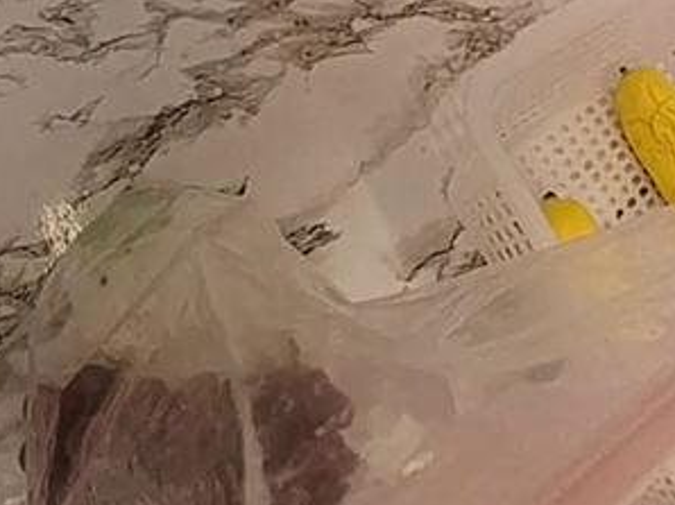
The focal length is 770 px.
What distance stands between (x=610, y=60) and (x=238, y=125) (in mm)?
256

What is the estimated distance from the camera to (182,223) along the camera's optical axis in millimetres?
381

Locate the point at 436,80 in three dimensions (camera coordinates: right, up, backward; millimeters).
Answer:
(62, 106, -467)

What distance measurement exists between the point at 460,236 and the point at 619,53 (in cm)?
17.4

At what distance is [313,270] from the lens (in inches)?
15.90

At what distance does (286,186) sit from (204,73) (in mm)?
79

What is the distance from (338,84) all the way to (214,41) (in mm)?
77

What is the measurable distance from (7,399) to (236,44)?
0.233 m

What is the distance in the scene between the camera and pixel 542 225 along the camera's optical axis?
339 mm

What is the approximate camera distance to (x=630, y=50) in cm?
48.3

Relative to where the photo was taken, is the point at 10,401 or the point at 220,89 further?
the point at 220,89

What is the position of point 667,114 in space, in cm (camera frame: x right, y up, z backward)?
(21.9, 8.7, -46.9)

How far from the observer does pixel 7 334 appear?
343mm

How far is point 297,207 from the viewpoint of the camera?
41.3cm

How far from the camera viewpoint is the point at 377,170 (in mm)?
436

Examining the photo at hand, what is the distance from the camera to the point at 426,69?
0.467 meters

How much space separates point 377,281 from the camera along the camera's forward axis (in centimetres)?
41.8

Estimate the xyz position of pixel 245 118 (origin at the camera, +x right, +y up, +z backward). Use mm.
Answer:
(-50, 74, -415)

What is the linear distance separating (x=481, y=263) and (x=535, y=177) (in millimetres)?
72
